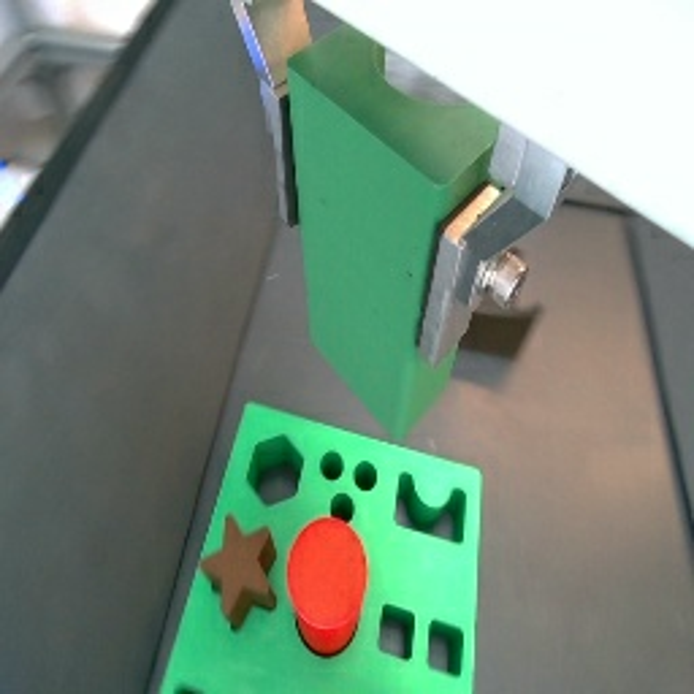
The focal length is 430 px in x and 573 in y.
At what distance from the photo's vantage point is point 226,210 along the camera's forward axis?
517 mm

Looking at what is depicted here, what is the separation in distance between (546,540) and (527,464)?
0.060 m

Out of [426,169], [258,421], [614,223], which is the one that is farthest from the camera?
[614,223]

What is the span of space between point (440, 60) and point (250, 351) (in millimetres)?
444

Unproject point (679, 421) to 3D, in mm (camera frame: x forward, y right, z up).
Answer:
(464, 376, -59)

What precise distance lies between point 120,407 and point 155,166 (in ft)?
0.656

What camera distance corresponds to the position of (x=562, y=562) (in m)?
0.408

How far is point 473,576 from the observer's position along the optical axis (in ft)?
1.161

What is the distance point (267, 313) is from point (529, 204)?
0.451 meters

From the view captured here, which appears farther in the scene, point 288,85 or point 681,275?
point 681,275

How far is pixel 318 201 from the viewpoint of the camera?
0.149m

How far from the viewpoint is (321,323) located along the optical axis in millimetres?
195

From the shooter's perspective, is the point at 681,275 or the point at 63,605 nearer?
the point at 63,605

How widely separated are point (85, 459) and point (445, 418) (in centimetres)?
35.1

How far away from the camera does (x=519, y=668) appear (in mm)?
370

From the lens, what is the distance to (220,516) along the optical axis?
1.218 feet

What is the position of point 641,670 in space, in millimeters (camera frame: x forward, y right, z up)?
(371, 266, -212)

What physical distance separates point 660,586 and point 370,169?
458 millimetres

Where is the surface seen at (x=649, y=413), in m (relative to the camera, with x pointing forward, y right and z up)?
(0.478, 0.353, -0.054)

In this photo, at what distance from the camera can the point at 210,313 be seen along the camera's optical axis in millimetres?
472

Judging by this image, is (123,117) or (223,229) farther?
(223,229)

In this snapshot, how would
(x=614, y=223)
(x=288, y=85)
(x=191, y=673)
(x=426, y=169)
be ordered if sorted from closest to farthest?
(x=426, y=169), (x=288, y=85), (x=191, y=673), (x=614, y=223)

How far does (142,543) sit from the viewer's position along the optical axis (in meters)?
0.372
